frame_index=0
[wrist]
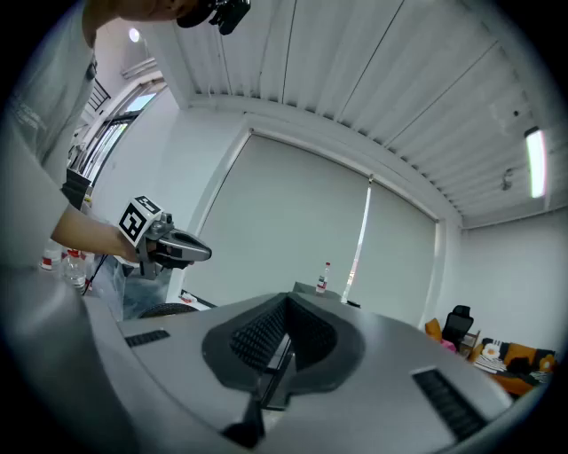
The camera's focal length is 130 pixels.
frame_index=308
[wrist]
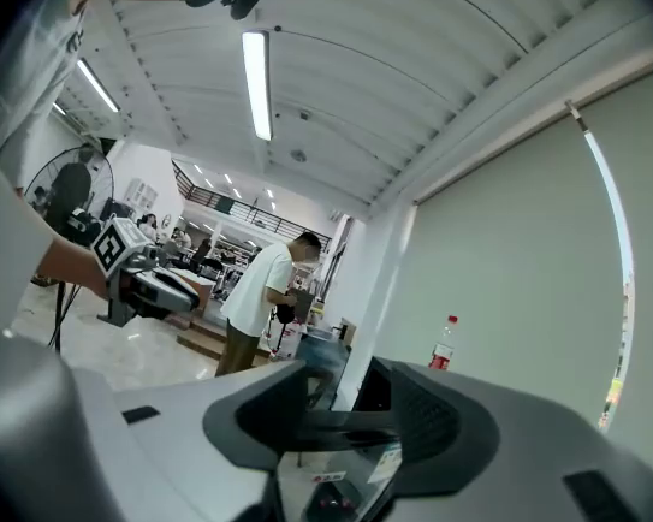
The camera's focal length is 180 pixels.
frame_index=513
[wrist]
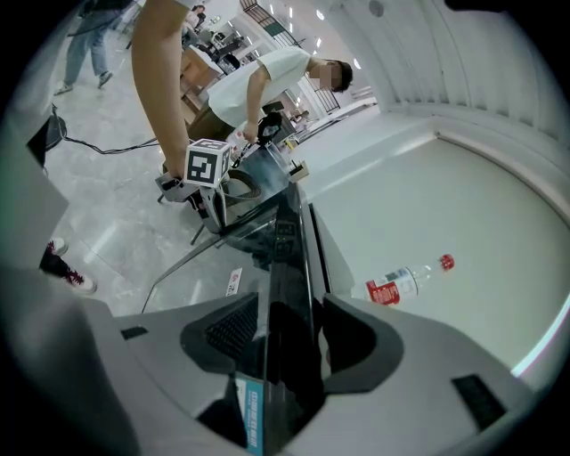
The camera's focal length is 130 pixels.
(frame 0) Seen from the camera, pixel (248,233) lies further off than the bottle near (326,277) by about 0.42 meters.
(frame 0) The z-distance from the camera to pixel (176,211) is 1.09 meters.
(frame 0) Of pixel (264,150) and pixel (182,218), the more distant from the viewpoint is pixel (264,150).
